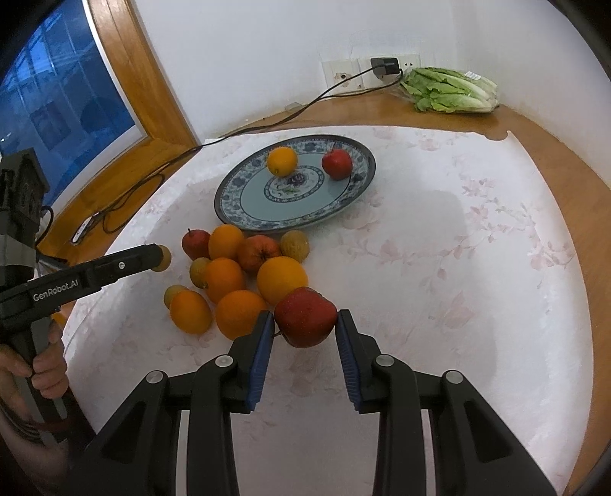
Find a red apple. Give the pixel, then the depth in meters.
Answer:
[306, 322], 0.105 meters

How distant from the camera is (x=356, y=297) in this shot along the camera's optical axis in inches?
6.10

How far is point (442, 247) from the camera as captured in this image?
0.520 feet

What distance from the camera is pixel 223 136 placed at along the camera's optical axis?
47.5 cm

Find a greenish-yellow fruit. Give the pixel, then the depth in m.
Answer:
(165,258), 0.170 m

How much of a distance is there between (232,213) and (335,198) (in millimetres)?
105

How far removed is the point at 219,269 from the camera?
0.16 meters

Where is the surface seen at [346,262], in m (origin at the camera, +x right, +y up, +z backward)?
(0.030, -0.004, -0.174)

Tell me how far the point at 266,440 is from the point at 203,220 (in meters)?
0.23

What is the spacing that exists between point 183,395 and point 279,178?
242 millimetres

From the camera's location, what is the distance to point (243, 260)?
0.537ft

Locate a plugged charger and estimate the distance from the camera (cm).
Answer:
(386, 67), 35.8 cm

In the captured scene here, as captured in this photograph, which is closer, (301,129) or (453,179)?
(453,179)

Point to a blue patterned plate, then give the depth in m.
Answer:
[237, 208], 0.239 m

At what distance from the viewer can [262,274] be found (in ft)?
0.49

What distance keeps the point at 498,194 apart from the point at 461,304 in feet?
0.44

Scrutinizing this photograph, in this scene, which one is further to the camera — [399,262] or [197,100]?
[197,100]

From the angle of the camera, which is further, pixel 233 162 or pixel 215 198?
pixel 233 162

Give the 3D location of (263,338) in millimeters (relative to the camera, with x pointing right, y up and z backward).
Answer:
(-18, -35, -94)

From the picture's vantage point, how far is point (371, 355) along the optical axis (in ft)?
0.27

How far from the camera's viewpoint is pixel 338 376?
0.413 feet
